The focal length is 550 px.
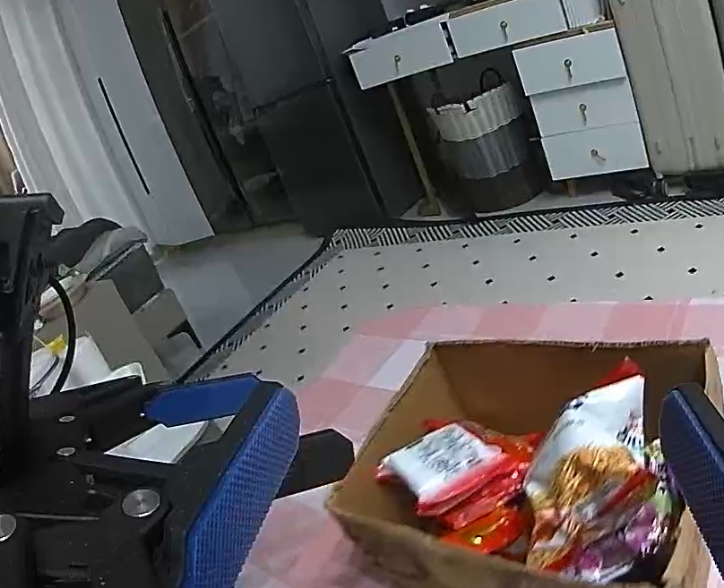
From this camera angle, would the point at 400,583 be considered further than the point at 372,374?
No

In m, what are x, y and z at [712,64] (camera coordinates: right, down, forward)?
(1.111, -0.743, 1.402)

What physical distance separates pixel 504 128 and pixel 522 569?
2047mm

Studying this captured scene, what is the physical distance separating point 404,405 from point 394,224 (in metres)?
2.267

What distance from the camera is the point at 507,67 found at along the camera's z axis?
2049mm

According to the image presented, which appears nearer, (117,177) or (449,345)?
(449,345)

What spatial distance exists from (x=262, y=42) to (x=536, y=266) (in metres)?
1.672

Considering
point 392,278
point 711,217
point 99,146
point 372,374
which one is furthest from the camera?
point 99,146

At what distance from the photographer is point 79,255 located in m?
1.971

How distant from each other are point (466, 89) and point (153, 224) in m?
2.497

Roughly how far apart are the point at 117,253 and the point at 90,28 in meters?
2.156

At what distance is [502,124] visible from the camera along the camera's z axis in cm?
204.8

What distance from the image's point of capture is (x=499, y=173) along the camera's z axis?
7.037ft

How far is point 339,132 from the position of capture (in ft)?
8.019

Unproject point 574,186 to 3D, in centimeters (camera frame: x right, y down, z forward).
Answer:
(89.0, -45.2, 216.6)

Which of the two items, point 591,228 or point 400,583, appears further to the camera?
point 591,228

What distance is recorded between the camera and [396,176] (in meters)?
2.565

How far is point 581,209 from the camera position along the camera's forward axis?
6.633 ft

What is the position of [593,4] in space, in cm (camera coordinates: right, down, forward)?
(74.9, -98.1, 155.3)

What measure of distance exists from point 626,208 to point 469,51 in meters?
0.848

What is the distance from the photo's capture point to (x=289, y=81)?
245.5cm

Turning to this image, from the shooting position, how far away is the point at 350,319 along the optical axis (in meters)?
2.057

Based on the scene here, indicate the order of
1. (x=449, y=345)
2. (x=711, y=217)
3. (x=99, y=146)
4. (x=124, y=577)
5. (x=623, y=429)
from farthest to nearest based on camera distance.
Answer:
(x=99, y=146) > (x=711, y=217) > (x=449, y=345) > (x=623, y=429) > (x=124, y=577)
